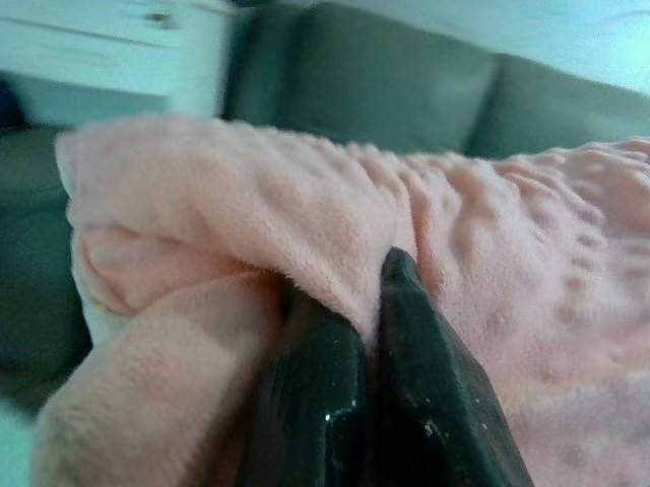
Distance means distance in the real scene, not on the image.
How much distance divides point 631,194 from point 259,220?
0.14 metres

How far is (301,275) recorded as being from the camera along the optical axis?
7.0 centimetres

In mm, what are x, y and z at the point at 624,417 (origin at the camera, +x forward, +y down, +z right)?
(85, 36, 60)

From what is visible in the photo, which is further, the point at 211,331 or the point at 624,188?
the point at 624,188

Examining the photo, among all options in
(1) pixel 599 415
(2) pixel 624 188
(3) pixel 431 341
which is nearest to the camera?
(3) pixel 431 341

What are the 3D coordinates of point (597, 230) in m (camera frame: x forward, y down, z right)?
(0.130, -0.004, 0.085)

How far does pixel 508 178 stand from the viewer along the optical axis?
14.5 centimetres

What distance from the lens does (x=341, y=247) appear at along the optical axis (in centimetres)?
7.3

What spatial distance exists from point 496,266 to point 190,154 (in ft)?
0.25

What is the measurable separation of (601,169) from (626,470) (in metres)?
0.10

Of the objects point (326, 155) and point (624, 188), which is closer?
point (326, 155)

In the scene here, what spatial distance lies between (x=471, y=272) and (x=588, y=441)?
41 mm

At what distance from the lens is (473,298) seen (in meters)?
0.10

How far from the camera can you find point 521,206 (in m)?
0.13

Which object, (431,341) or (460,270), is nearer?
(431,341)

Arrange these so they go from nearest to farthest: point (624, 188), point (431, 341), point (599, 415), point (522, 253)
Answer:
point (431, 341) → point (599, 415) → point (522, 253) → point (624, 188)

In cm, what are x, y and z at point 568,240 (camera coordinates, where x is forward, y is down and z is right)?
(12.2, 0.0, 7.0)

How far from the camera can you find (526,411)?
3.31 inches

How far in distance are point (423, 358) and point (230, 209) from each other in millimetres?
44

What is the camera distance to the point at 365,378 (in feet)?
0.20

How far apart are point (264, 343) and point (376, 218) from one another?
3.3cm

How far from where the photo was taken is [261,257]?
7.5 cm

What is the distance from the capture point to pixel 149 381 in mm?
61
